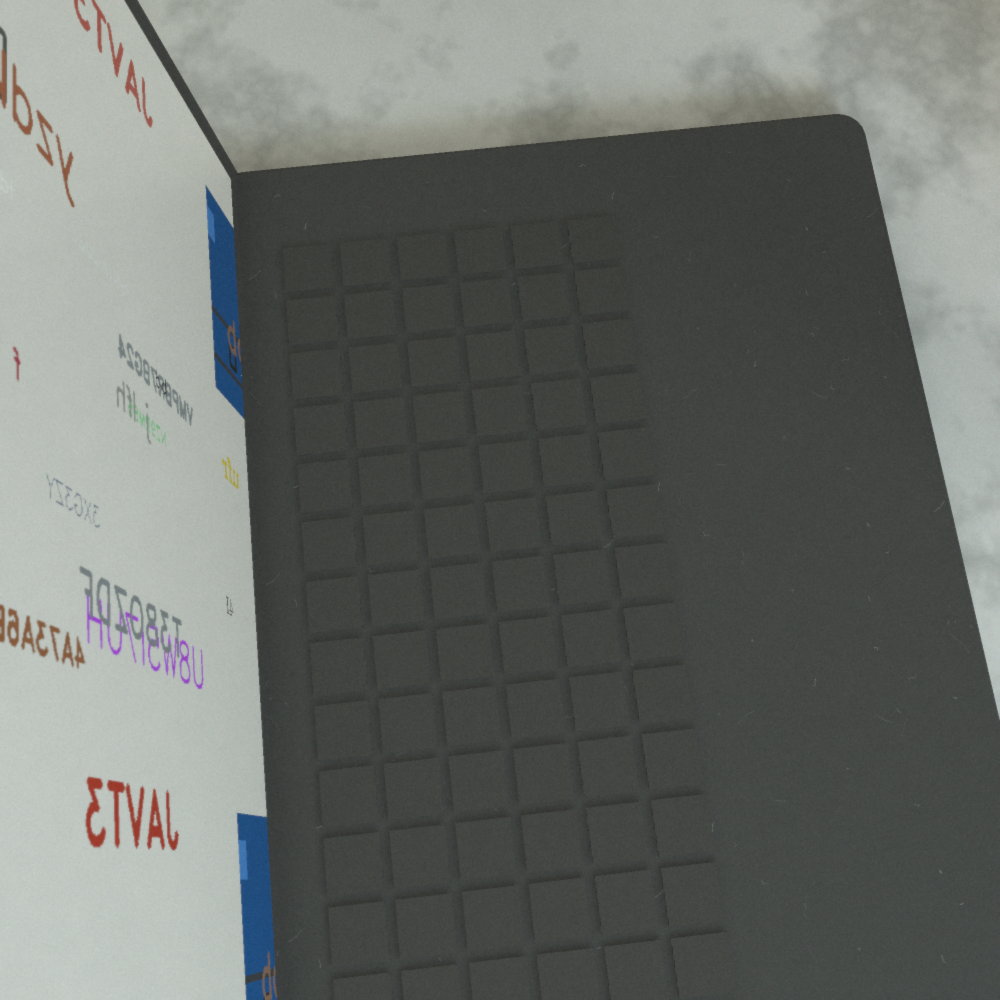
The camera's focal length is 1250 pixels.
**i need the depth for the laptop at pixel column 469, row 566
I need it in cm. Return JSON.**
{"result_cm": 38.3}

**Depth reading at the point at column 559, row 556 in cm? Return JSON.**
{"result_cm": 38.4}

**Range to the point at column 365, row 323 in cm? Return JSON.**
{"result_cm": 40.6}

**camera to the point at column 911, row 122 distance pls
I need it in cm. Return JSON.**
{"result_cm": 44.4}

**What's the distance to the point at column 762, row 911 from the camera position in cm? Return JSON.**
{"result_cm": 35.4}

